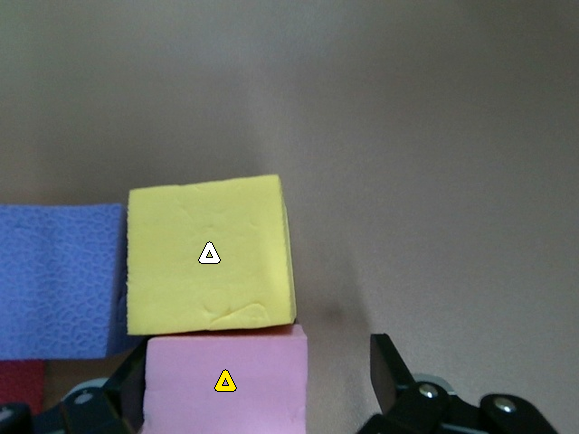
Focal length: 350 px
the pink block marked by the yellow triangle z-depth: 5.0 inches
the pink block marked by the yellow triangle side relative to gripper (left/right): left
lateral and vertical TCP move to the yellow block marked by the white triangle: left 0.9 inches; up 1.9 inches
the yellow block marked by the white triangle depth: 5.4 inches
